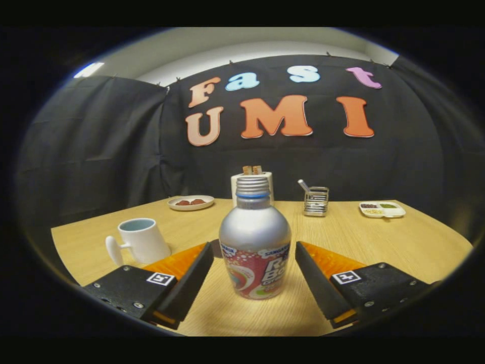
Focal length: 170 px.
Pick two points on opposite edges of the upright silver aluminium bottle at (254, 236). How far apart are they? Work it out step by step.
Actual size ≈ 6.8 cm
Opposite edges: (219, 232), (290, 241)
Size in the image = √((290 - 219)² + (241 - 232)²) = 72 px
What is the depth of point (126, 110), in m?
0.724
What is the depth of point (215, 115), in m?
0.888
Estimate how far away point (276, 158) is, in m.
0.824
